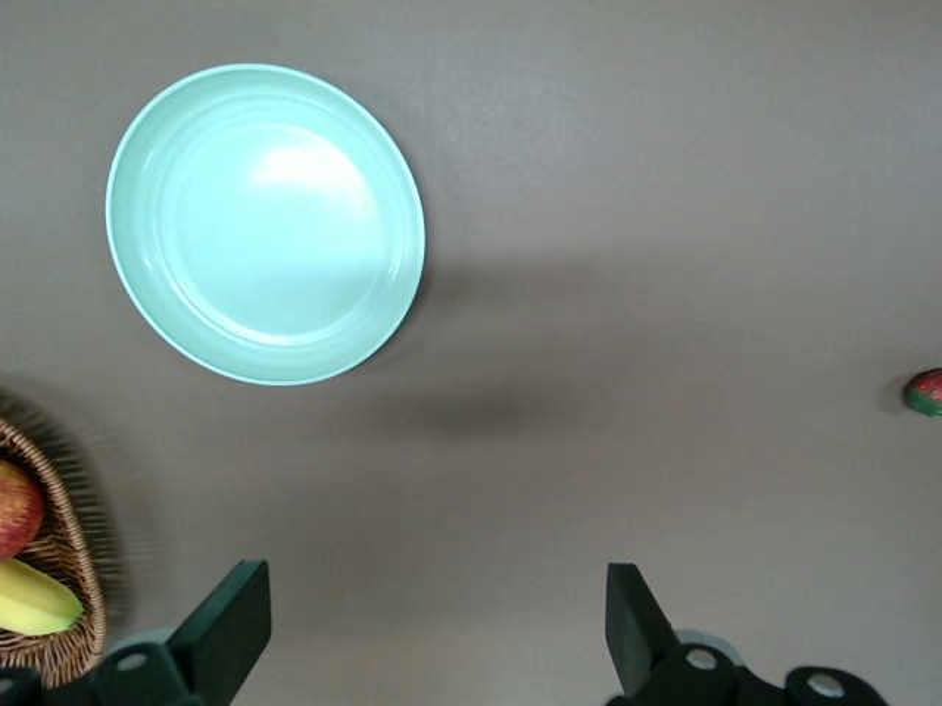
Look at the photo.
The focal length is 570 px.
Operator: If the gripper is at the image centre, which way, right or left, must it move in the image to reach the apple?
Robot: Left
Operator: Is the gripper's horizontal pixel coordinate smaller or larger than the apple's, when x is measured from the right edge of the camera image?
Robot: Smaller
Operator: In a left-right mirrored copy of this photo, which side shows the mint-green plate @ [267, 228], left or right?
Robot: Right
